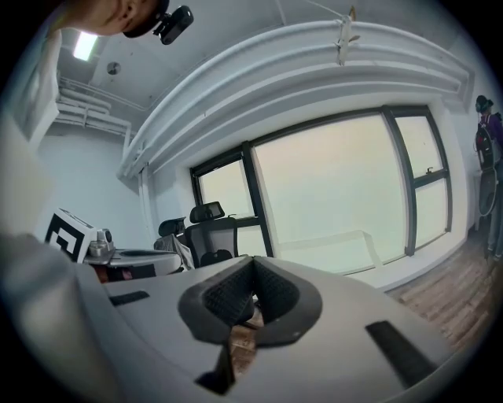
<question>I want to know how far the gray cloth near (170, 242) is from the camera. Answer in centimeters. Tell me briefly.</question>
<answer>98.5cm.</answer>
